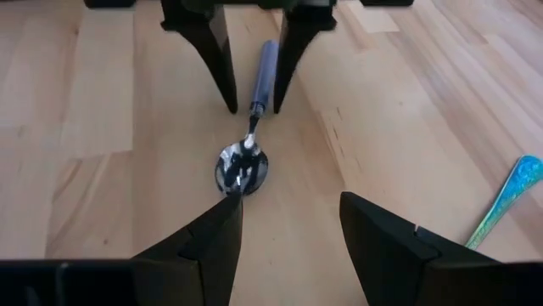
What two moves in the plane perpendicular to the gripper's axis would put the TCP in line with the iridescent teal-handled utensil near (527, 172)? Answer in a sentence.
The gripper should go 18.9 cm right and 3.1 cm down.
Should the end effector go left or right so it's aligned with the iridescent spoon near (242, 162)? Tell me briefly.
Left for the iridescent spoon near (242, 162).
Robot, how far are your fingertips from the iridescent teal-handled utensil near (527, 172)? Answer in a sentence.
That's about 21.4 cm.
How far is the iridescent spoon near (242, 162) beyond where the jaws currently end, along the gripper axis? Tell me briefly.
7.0 cm.
